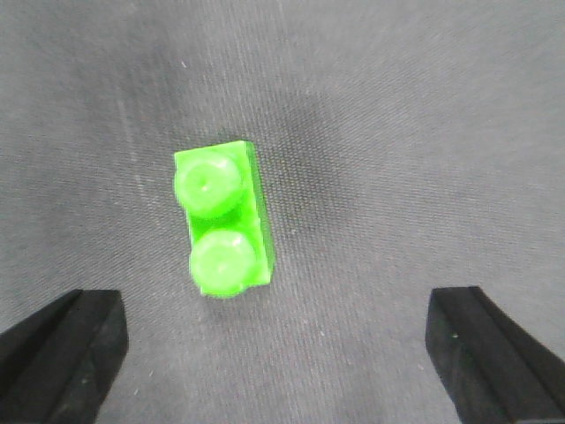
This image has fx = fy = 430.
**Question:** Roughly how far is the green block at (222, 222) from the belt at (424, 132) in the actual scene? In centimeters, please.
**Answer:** 11.0 centimeters.

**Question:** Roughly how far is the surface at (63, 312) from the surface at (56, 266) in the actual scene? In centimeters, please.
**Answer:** 14.2 centimeters.

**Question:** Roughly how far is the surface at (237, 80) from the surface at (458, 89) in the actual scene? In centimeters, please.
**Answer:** 10.6 centimeters.

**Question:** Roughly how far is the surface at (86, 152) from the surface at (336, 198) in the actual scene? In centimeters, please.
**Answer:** 12.6 centimeters.

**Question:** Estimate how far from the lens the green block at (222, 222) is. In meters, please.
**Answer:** 0.163 meters.

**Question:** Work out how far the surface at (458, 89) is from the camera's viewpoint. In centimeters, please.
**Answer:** 20.8 centimeters.

